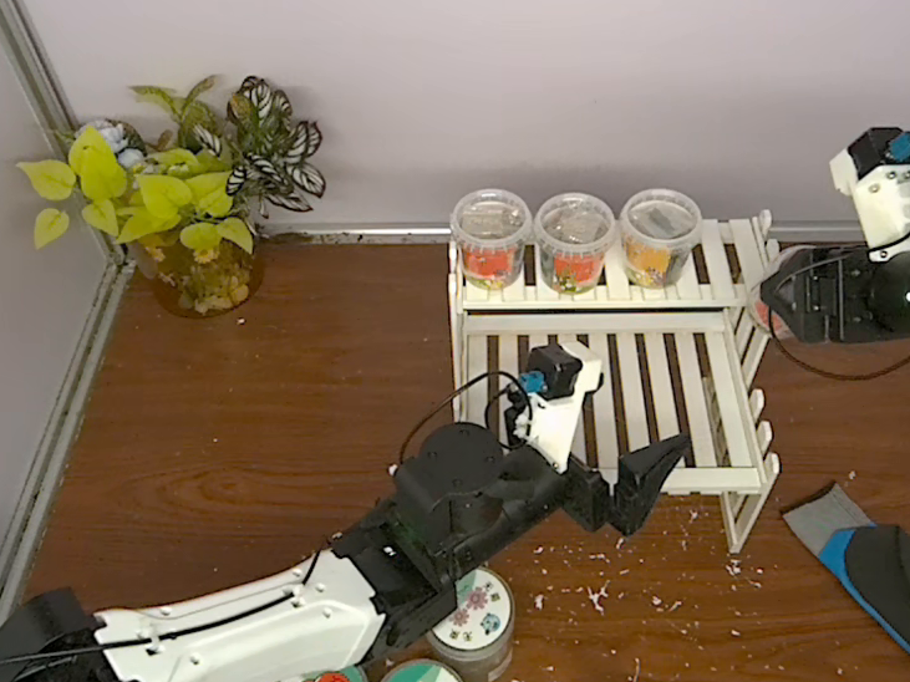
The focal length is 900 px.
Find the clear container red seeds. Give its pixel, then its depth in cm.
(491, 225), 77.1 cm
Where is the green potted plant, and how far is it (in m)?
(186, 187), 0.975 m
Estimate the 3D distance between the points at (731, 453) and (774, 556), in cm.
15.3
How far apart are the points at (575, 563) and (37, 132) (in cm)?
81.6
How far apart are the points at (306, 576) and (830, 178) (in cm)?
45.9
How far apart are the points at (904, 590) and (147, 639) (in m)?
0.730
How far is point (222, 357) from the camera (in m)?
1.125
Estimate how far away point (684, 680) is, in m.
0.860
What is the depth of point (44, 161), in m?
0.969
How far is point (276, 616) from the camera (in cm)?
53.5
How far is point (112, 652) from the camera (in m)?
0.461
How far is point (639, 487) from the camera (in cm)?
65.6
